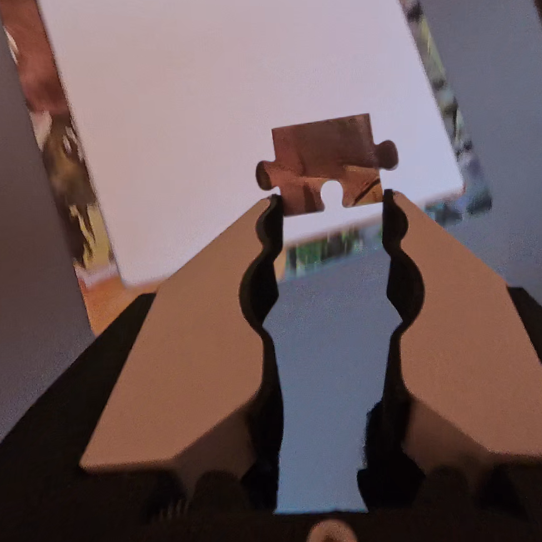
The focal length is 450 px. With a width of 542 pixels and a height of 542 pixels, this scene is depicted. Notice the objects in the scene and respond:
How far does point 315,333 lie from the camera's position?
0.723ft

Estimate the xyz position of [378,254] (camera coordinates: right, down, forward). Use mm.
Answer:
(59, -9, 229)

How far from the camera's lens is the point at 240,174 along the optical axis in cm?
22.3

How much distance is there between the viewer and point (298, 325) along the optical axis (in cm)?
22.0

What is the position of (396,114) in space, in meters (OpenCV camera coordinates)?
(0.074, -0.089, 0.240)

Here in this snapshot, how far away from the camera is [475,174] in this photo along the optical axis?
0.24 metres

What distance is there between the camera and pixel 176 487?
2.72 inches

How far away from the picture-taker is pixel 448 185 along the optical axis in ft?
0.79

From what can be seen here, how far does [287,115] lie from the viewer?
230 millimetres

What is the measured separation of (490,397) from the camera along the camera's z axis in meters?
0.07

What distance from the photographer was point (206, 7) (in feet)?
0.75
